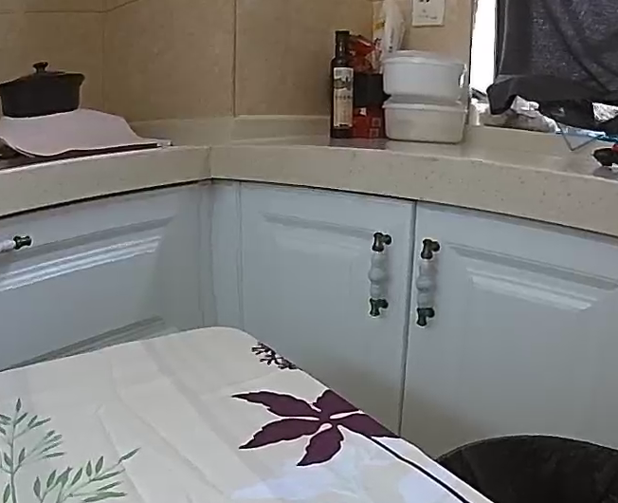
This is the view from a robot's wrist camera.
Is the spot at (109, 184) nearer than 0.38 m to the camera or not? Return a boolean. -> false
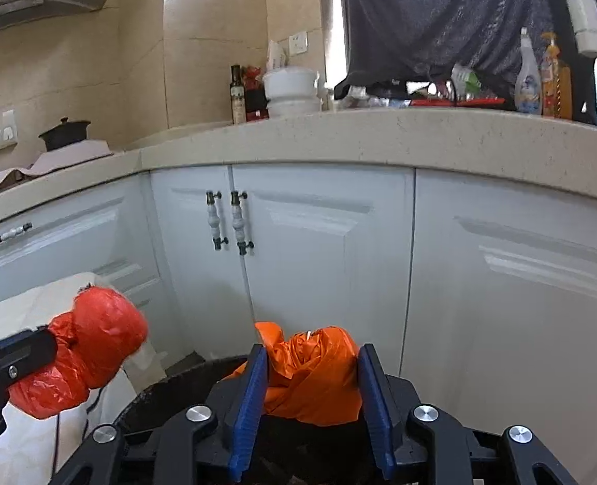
Is the spot at (434, 372) nearer than 0.9 m to the camera or not? Return a boolean. -> true
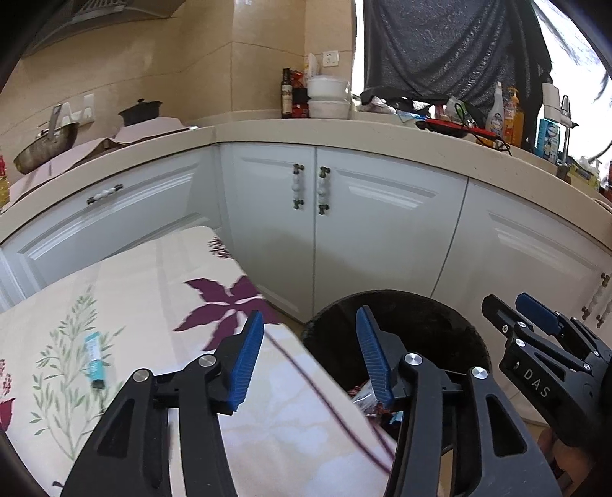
Is the spot at (339, 345) nearer than 0.5 m to the camera or not? Return a boolean. -> true
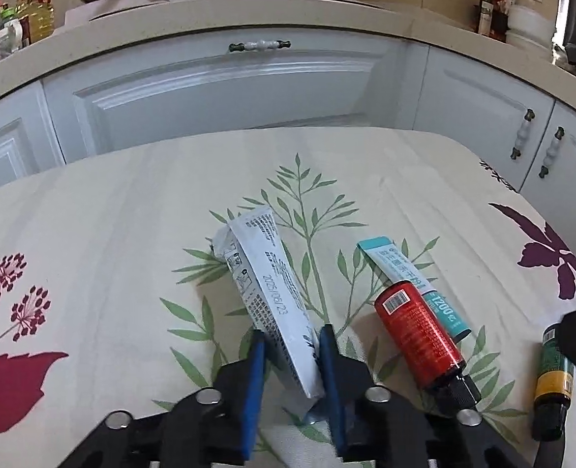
Is the spot at (165, 198) nearer than 0.57 m to the camera or not? Return a boolean. -> true
